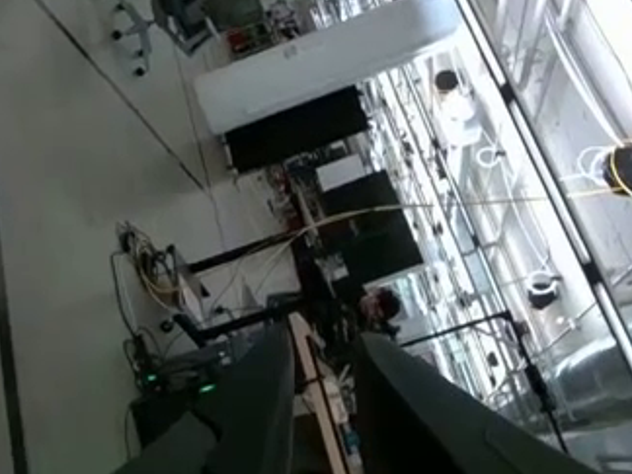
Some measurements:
<question>Work out how far the point at <119, 92> is from the camera's viewpoint.</question>
<answer>14.6 feet</answer>
<question>I want to know how far the point at <133, 55> is from the camera.</question>
<answer>16.4 feet</answer>
<question>Distance of the point at <8, 16> relative to the point at <607, 387>?</question>
<answer>14.4 feet</answer>
